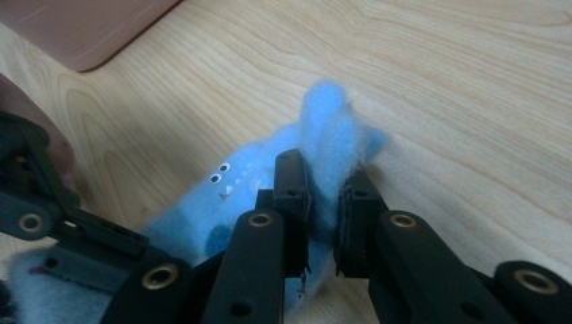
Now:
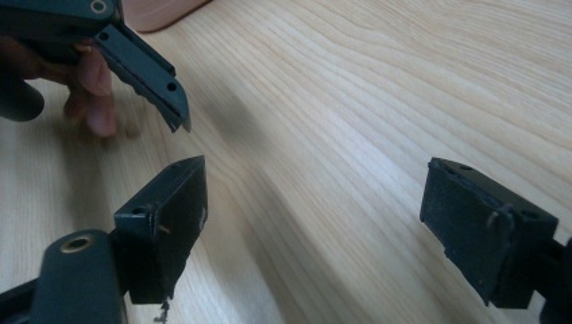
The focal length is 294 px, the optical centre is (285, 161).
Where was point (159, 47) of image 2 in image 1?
[99, 88]
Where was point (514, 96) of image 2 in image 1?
[411, 113]
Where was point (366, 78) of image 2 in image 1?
[289, 106]
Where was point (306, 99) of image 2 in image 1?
[239, 131]
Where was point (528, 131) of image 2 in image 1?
[421, 145]
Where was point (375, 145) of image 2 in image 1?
hidden
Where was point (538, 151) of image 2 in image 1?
[428, 163]
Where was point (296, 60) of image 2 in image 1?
[227, 91]
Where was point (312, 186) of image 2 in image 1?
hidden
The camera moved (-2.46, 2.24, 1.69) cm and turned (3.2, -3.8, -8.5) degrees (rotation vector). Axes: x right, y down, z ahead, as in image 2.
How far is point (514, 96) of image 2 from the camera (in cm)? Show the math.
In image 1: (411, 113)
Lens distortion: small
With the camera's turn undone = (411, 113) rotated by (-3.2, 3.8, 8.5) degrees = (439, 149)
Parallax in x = 439 - 514 = -75 px
Pixels from centre = 439 - 285 = 154 px
Depth = (focal length × move right - pixels from centre × move ahead) / parallax = (294 × (-2.46) - 154 × 1.69) / (-75) = (-723.24 - 260.26) / (-75) = -983.5 / (-75) = 13.1 cm
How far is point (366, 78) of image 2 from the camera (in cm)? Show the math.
In image 1: (289, 106)
Lens distortion: small
With the camera's turn undone = (289, 106) rotated by (-3.2, 3.8, 8.5) degrees = (315, 125)
Parallax in x = 315 - 366 = -51 px
Pixels from centre = 315 - 285 = 30 px
Depth = (focal length × move right - pixels from centre × move ahead) / parallax = (294 × (-2.46) - 30 × 1.69) / (-51) = (-723.24 - 50.7) / (-51) = -773.94 / (-51) = 15.2 cm
